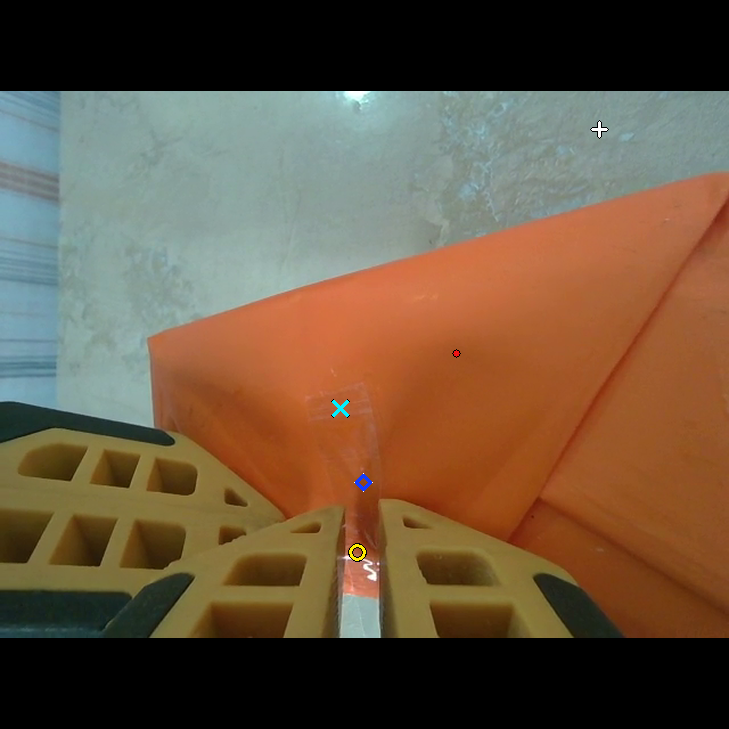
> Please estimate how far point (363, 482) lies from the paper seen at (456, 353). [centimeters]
4 cm
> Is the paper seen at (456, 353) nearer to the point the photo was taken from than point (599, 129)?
Yes
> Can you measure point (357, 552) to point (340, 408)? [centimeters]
3 cm
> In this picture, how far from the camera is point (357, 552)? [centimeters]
10 cm
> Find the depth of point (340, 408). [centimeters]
9 cm
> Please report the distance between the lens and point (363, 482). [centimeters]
9 cm
